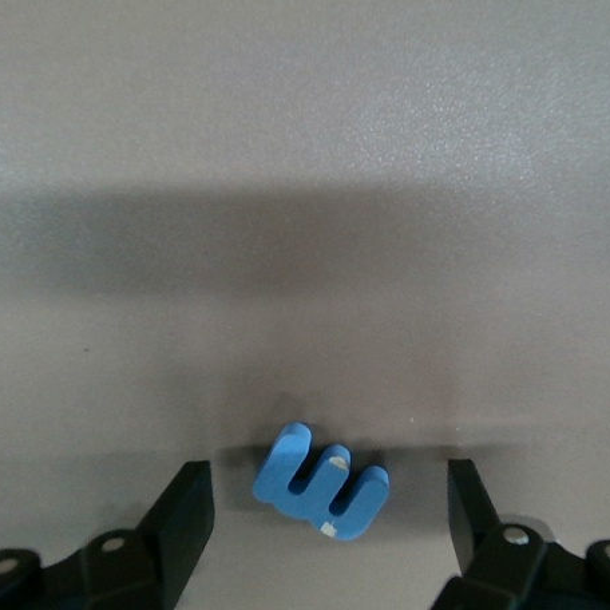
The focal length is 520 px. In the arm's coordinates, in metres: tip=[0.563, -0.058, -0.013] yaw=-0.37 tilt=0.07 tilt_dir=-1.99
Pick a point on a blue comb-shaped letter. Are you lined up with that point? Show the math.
Blue comb-shaped letter: pixel (323, 482)
Going straight down, the gripper lands at: (328, 479)
Offset right in the picture ≈ 0.000 m
Offset up in the picture ≈ 0.009 m
Picture right, in the arm's axes = (cos(yaw), sin(yaw)) = (cos(-0.37), sin(-0.37)) = (0.932, -0.362)
Picture up, in the arm's axes = (-sin(yaw), cos(yaw)) = (0.362, 0.932)
Move = offset right × picture right + offset up × picture up = 0.000 × (0.932, -0.362) + 0.009 × (0.362, 0.932) = (0.003, 0.008) m
Goal = tip + move = (0.563, -0.058) + (0.003, 0.008) = (0.566, -0.050) m
Distance to move = √(0.003² + 0.008²) = 0.009 m
Lined up (within 0.02 m)? 0.009 < 0.02, so yes
